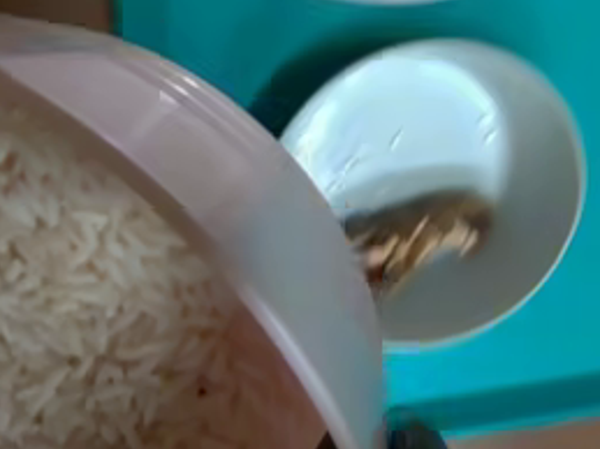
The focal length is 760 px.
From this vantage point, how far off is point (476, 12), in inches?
roughly 11.2 inches
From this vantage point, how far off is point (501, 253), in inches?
roughly 11.9 inches
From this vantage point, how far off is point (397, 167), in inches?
roughly 12.0 inches
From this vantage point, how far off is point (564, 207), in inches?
roughly 11.0 inches
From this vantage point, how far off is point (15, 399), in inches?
roughly 4.6 inches
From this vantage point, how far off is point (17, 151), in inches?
roughly 4.2 inches
